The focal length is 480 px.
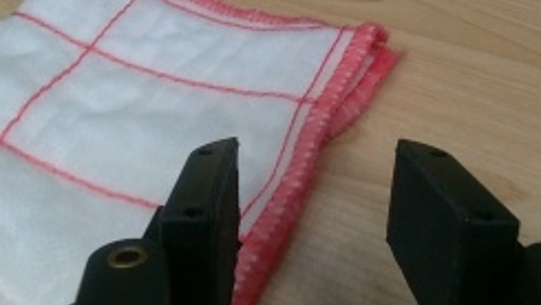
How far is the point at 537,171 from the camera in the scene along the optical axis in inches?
5.70

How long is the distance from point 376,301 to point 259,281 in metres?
0.032

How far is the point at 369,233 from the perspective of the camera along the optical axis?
13.7 centimetres

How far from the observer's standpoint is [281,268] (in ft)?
0.438

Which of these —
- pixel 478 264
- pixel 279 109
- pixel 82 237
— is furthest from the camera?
pixel 279 109

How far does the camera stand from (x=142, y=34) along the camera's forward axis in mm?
172

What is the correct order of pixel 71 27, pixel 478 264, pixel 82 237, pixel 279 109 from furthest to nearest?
pixel 71 27, pixel 279 109, pixel 82 237, pixel 478 264

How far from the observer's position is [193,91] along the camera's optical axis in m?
0.156

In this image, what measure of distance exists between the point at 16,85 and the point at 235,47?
73 mm

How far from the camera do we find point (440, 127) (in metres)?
0.156

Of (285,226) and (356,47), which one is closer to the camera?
(285,226)

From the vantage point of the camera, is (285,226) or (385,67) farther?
(385,67)

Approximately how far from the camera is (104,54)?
6.58 inches

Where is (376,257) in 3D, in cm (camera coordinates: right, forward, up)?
(3.0, 13.4, -2.9)

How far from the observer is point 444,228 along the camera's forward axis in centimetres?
7.2

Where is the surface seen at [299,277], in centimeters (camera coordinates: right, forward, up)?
(0.8, 13.2, -3.4)

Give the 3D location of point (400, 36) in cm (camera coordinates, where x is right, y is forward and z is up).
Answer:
(4.8, 17.8, 4.3)

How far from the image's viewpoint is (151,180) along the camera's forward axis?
13.7 cm

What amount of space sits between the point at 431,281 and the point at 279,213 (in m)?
0.060

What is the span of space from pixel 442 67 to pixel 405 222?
0.325 ft

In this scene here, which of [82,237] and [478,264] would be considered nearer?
[478,264]

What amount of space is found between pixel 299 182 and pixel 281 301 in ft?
0.108

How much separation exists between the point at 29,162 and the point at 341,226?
93mm
